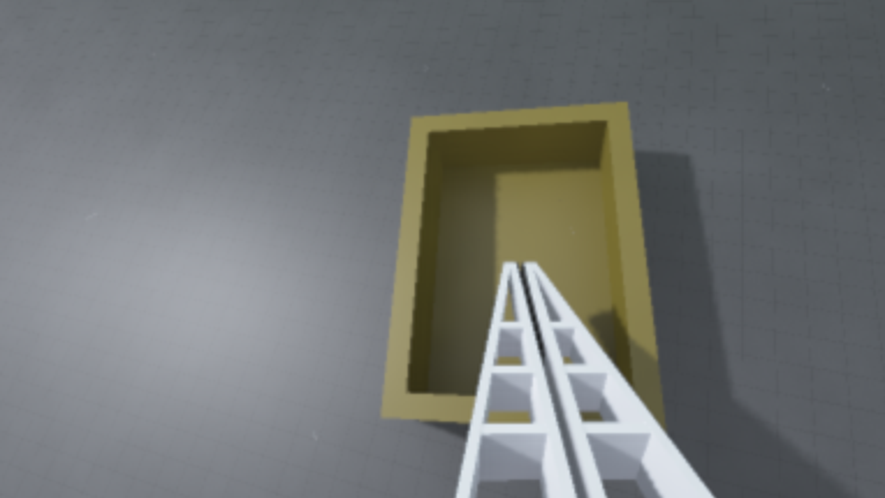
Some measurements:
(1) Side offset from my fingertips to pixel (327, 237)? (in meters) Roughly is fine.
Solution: 0.07 meters to the left
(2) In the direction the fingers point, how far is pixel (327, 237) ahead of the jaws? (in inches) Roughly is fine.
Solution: 2 inches
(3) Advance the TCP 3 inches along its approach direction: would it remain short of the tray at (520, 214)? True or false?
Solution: False
